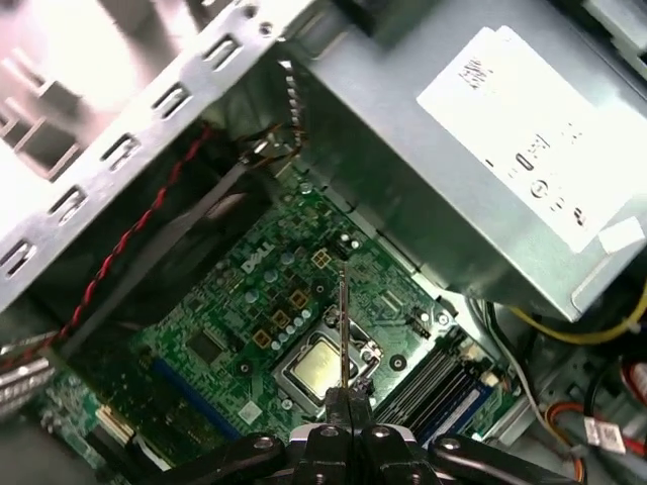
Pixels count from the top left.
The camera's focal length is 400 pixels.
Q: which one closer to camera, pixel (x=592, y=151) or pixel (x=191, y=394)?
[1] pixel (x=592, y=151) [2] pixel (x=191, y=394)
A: 1
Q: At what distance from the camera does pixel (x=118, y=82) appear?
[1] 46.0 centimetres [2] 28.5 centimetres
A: 2
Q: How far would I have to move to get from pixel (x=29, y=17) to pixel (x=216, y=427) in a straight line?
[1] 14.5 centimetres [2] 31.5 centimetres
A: 2
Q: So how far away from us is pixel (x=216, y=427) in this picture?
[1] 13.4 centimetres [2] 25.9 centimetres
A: 2
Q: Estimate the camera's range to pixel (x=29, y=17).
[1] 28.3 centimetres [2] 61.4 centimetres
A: 1
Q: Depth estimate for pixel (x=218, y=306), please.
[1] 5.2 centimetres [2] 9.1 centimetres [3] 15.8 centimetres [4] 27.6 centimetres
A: 4
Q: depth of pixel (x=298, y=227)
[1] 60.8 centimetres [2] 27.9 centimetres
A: 2
